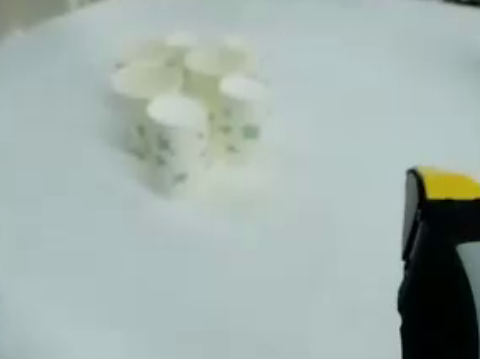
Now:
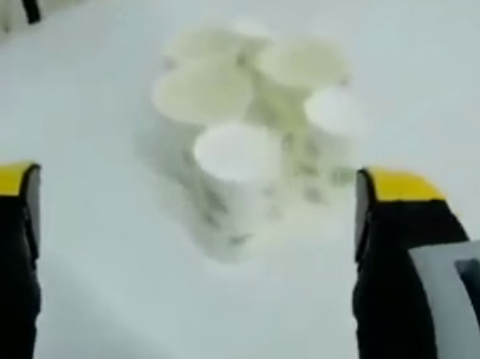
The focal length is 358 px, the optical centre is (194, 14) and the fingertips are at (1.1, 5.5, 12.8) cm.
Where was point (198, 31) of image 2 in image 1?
[140, 43]
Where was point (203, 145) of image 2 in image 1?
[152, 107]
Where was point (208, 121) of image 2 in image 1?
[154, 94]
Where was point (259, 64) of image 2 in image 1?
[187, 62]
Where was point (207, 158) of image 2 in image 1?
[157, 114]
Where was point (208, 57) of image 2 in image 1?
[150, 59]
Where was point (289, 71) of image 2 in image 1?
[211, 65]
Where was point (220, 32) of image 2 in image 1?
[157, 44]
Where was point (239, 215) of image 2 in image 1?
[181, 157]
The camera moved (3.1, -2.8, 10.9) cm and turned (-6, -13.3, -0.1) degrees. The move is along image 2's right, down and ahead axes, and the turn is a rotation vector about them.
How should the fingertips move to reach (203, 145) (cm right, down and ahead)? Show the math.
Same point in image 1: (152, 107)
Lens distortion: small
With the camera's turn undone = (152, 107) rotated by (6, 13.3, 0.1) degrees = (235, 68)
Disparity in y = 68 − 145 = -77 px
Pixels from centre = 68 − 14 = 54 px
Depth = (focal length × move down − pixels from centre × move ahead) ÷ disparity = (358 × (-2.8) − 54 × 10.9) ÷ (-77) = (-1002.4 − 588.6) ÷ (-77) = -1591 ÷ (-77) = 20.7 cm
Right of the camera ≈ 0.5 cm
Down from the camera ≈ 7.9 cm
Offset = (right, down, depth) − fingertips = (0.5, 7.9, 20.7) − (1.1, 5.5, 12.8) = (-0.6, 2.4, 7.9) cm
If I closed now, would that point be between the fingertips? no
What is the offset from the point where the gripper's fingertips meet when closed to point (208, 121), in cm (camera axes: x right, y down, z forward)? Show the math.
Same point in image 1: (154, 94)
Lens distortion: small
With the camera's turn undone = (154, 94) rotated by (6, 13.3, 0.1) degrees = (237, 55)
Disparity in y = 55 − 121 = -66 px
Pixels from centre = 55 − 14 = 41 px
Depth = (focal length × move down − pixels from centre × move ahead) ÷ disparity = (358 × (-2.8) − 41 × 10.9) ÷ (-66) = (-1002.4 − 446.9) ÷ (-66) = -1449.3 ÷ (-66) = 22.0 cm
Right of the camera ≈ 0.9 cm
Down from the camera ≈ 6.9 cm
Offset = (right, down, depth) − fingertips = (0.9, 6.9, 22.0) − (1.1, 5.5, 12.8) = (-0.2, 1.4, 9.2) cm
If I closed now, would that point be between the fingertips? no
